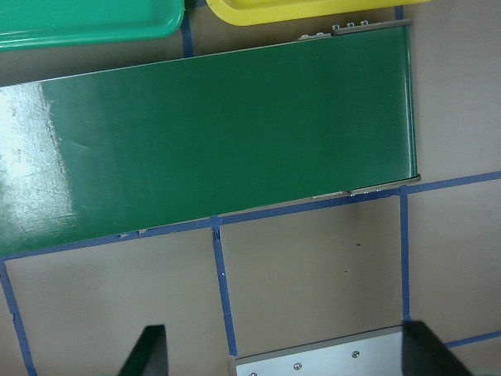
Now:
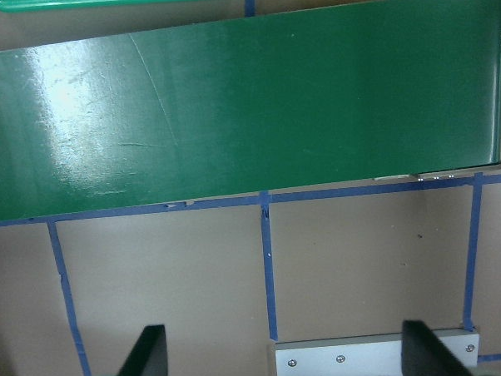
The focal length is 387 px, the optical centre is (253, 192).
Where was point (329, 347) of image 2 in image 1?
[286, 356]
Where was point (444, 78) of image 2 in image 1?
[364, 106]
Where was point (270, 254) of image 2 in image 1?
[223, 274]
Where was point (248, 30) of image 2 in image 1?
[187, 70]
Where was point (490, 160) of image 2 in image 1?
[409, 175]
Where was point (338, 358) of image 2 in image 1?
[295, 366]
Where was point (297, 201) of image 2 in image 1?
[245, 222]
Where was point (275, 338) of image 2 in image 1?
[235, 354]
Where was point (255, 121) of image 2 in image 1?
[199, 153]
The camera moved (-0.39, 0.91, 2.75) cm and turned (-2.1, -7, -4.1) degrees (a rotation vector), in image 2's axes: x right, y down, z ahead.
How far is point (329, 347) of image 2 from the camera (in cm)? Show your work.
In image 1: (286, 356)
Lens distortion: small
With the camera's turn undone = (286, 356) rotated by (2.1, 7, 4.1) degrees = (322, 346)
Disparity in x = 322 - 329 = -7 px, too small to triangulate
Estimated depth ≈ 47.4 cm
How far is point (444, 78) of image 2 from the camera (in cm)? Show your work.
In image 1: (364, 106)
Lens distortion: small
With the camera's turn undone = (364, 106) rotated by (2.1, 7, 4.1) degrees = (425, 97)
Disparity in x = 425 - 444 = -19 px
Pixels from centre = 425 - 253 = 172 px
Depth = (focal length * move right - pixels from centre * move ahead) / disparity = (387 * (-0.39) - 172 * 2.75) / (-19) = (-150.93 - 473) / (-19) = -623.93 / (-19) = 32.8 cm
